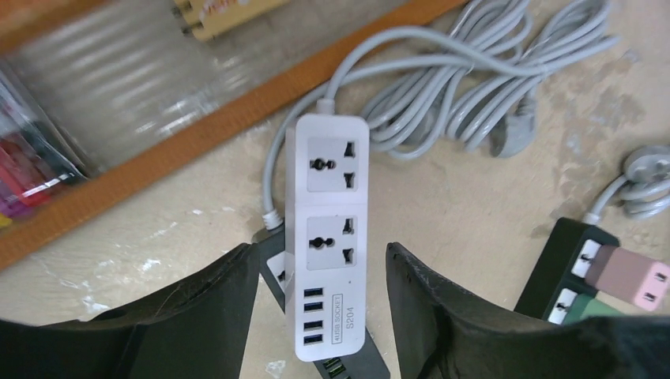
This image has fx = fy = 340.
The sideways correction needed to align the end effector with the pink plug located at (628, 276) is two hundred forty-six millimetres to the right.
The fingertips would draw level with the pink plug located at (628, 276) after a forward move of fifty-four millimetres.
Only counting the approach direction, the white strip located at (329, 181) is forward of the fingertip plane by sixty-six millimetres.
